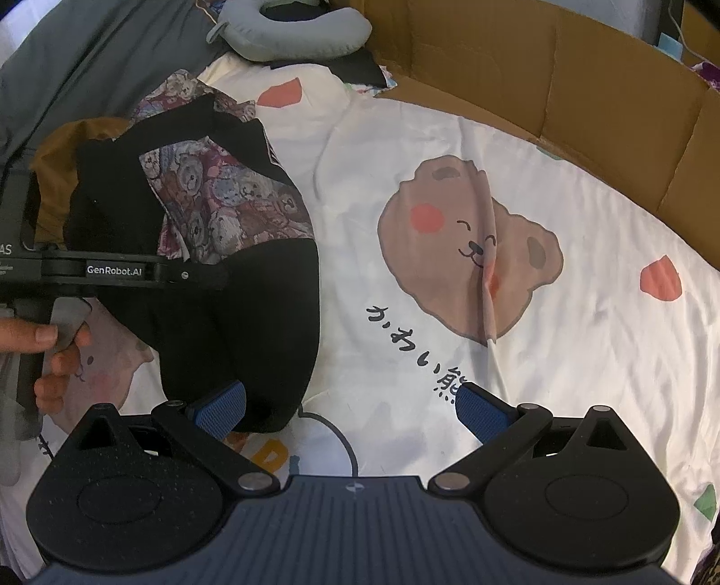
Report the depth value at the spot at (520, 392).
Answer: 23.2cm.
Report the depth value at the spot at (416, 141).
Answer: 40.4cm.
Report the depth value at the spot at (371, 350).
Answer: 26.8cm.
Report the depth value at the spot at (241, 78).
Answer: 47.9cm.
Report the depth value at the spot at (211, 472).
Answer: 6.2cm.
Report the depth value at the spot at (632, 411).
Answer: 20.2cm.
